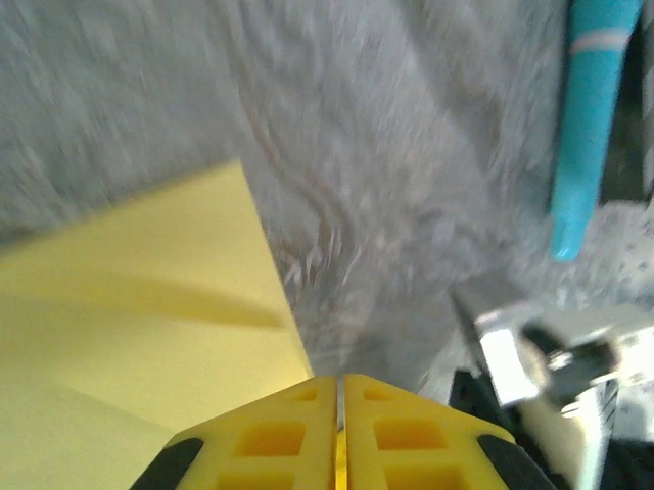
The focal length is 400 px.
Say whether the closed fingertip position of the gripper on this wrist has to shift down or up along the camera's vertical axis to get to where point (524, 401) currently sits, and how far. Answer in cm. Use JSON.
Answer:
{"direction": "down", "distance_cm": 2.4}

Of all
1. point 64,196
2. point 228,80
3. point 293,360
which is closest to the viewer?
point 64,196

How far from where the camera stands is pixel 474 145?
24.6 cm

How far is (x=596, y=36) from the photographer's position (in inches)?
11.78

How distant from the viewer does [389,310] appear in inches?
8.18

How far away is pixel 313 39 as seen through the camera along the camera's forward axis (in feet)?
0.507

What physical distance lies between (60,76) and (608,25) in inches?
14.05

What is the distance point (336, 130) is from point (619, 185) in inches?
15.27

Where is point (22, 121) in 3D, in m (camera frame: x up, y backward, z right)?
(0.031, -0.098, -0.077)

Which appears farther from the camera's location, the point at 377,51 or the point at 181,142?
the point at 377,51

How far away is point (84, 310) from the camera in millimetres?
112

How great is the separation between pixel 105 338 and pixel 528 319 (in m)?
0.135

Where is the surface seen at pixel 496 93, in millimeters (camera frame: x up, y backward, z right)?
(98, -256, 105)

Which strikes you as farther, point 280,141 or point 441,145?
point 441,145

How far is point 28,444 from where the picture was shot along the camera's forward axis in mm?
107

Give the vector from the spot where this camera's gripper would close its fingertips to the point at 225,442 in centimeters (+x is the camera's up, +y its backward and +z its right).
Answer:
(0.4, 3.0, -1.8)

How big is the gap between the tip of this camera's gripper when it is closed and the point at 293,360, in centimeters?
7.8

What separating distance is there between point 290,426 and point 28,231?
0.085 metres

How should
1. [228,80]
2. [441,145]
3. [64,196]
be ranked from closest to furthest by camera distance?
[64,196] → [228,80] → [441,145]

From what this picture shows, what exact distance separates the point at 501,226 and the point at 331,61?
0.181m

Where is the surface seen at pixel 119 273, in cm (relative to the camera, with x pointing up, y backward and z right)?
(-0.8, -11.7, -6.3)

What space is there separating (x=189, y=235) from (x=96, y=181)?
0.031m

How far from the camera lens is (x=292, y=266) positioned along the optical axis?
16.1 cm

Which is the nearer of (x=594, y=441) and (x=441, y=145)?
(x=594, y=441)

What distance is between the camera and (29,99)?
0.323 feet

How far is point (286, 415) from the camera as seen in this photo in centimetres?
7.1

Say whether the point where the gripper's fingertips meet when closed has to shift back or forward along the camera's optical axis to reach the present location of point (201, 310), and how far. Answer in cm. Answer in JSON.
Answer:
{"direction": "forward", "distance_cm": 4.4}
